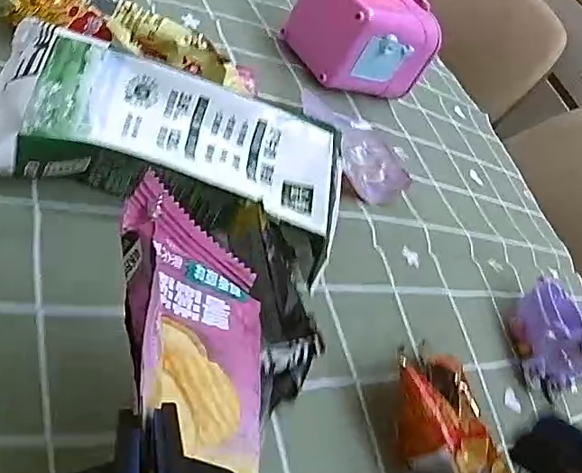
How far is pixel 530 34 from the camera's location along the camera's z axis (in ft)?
3.30

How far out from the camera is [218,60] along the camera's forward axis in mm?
292

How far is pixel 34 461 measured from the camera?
5.80 inches

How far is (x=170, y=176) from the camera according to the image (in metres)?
0.21

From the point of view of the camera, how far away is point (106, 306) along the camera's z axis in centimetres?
19.5

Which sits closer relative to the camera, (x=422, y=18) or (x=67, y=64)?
(x=67, y=64)

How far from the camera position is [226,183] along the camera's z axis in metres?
0.22

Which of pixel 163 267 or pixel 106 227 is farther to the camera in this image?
pixel 106 227

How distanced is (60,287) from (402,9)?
0.31m

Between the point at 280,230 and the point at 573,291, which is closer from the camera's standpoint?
the point at 280,230

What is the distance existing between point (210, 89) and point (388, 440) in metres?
0.17

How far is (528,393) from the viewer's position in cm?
32.2

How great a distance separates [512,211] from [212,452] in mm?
404

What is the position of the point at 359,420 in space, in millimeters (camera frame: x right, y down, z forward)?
(32, 78, 232)

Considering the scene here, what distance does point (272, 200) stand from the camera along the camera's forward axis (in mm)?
232

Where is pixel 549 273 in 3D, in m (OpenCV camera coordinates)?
(0.226, 0.026, 0.441)

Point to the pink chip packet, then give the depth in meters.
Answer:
(198,351), 0.149 meters

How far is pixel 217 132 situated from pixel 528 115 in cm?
98.4
